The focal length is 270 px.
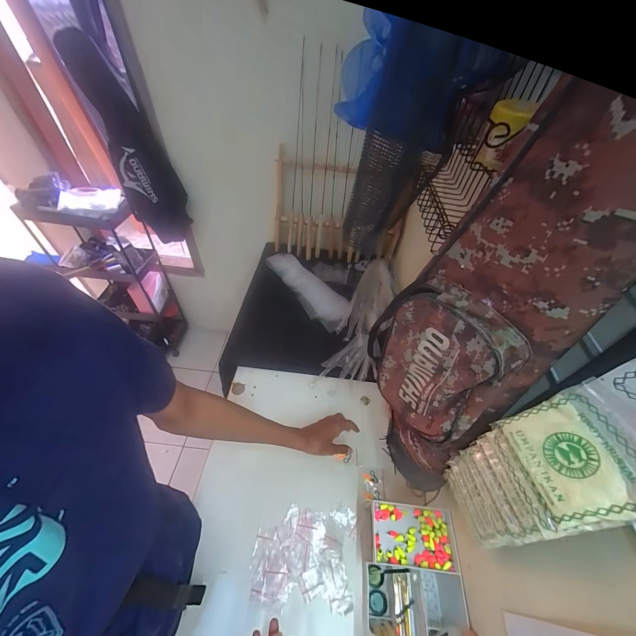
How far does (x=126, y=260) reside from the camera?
1108mm

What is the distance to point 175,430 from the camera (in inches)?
16.15

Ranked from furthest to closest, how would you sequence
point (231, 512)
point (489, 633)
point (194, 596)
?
point (231, 512)
point (194, 596)
point (489, 633)

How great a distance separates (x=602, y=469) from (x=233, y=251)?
1331mm

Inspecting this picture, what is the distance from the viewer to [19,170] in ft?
3.065

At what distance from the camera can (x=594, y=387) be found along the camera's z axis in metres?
0.234

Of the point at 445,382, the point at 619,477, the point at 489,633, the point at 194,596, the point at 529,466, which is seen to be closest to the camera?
the point at 619,477

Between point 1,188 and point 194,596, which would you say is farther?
point 1,188

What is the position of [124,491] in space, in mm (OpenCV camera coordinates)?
(-212, 191, 296)

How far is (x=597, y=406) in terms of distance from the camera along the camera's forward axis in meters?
0.236

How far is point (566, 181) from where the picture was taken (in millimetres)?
207

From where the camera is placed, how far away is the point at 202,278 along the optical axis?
1.400 meters

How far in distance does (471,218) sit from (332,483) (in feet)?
1.922

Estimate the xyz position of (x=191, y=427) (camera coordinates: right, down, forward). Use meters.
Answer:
(-0.195, 0.168, 0.414)

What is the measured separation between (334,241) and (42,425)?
103.5 centimetres

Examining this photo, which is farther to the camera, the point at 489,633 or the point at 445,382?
the point at 489,633

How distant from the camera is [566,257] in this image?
0.214 metres

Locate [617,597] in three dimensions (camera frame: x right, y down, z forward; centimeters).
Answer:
(25.9, 24.3, 23.4)

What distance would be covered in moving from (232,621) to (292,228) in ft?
3.461

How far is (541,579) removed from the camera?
12.41 inches

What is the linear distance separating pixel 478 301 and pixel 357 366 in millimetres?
524

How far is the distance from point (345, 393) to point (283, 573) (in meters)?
0.388
